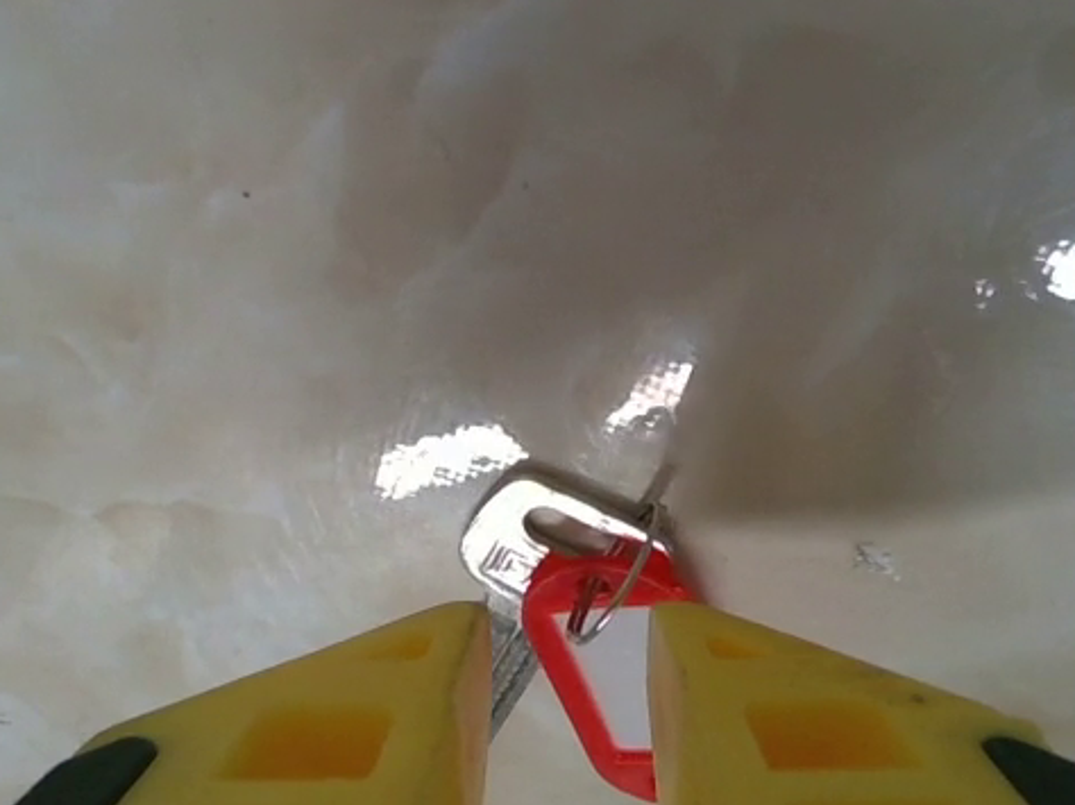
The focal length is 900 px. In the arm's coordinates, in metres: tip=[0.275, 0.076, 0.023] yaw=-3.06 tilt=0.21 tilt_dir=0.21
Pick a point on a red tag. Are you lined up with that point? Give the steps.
Red tag: pixel (561, 579)
Where the gripper would land: (596, 546)
Gap right in the image ≈ -0.003 m
Gap up in the image ≈ -0.005 m
Image right, in the arm's axes = (cos(yaw), sin(yaw)) = (cos(-3.06), sin(-3.06)) = (-0.997, -0.082)
Image up, in the arm's axes = (-sin(yaw), cos(yaw)) = (0.082, -0.997)
Move = gap right × image right + gap up × image up = -0.003 × (-0.997, -0.082) + (-0.005) × (0.082, -0.997) = (0.003, 0.005) m
Goal = tip + move = (0.275, 0.076) + (0.003, 0.005) = (0.278, 0.081) m
Distance to move = √(0.003² + 0.005²) = 0.006 m
Lined up (within 0.02 m)? 0.006 < 0.02, so yes
